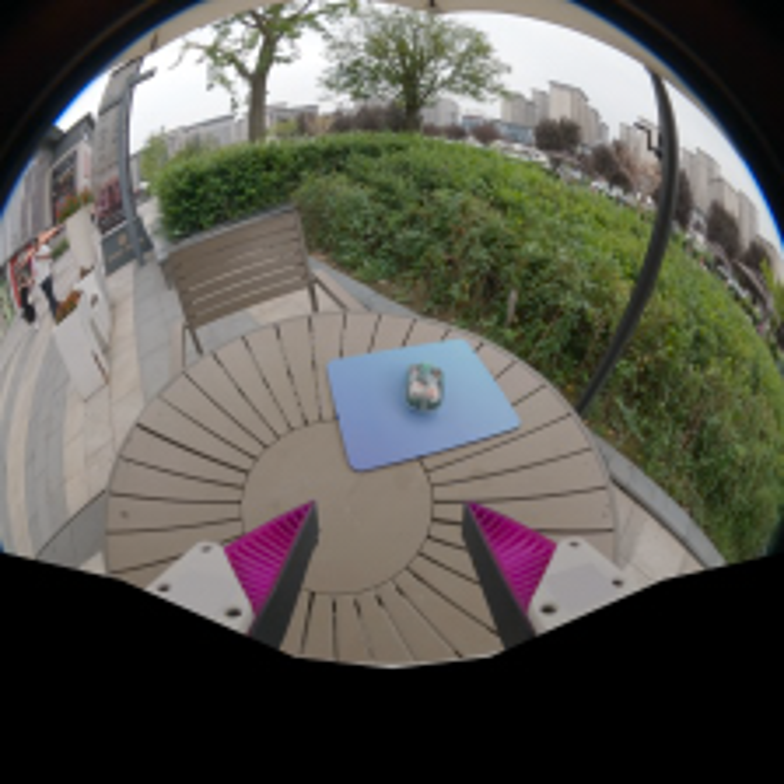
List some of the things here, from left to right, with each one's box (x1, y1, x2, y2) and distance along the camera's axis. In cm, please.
- brown slatted chair: [168, 206, 364, 371]; 86.1 cm
- blue mouse pad: [329, 340, 518, 472]; 42.6 cm
- small glass jar: [406, 364, 444, 410]; 44.0 cm

